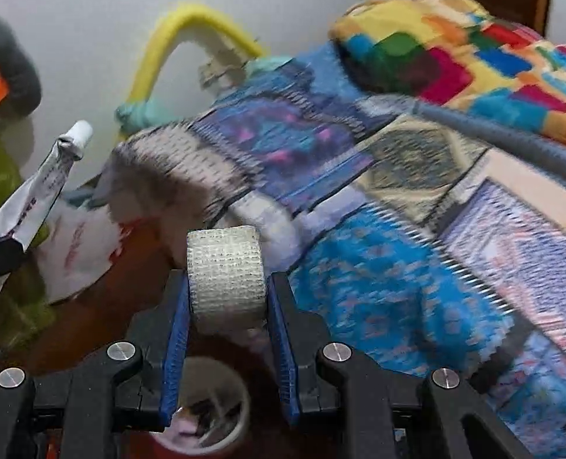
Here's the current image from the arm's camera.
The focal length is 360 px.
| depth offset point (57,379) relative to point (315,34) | -1531 mm |
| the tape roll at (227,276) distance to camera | 116 mm |
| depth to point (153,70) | 1043 mm |
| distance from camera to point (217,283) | 115 mm |
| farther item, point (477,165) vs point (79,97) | Point (79,97) |
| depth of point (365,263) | 407 mm |
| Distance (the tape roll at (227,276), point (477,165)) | 508 mm |
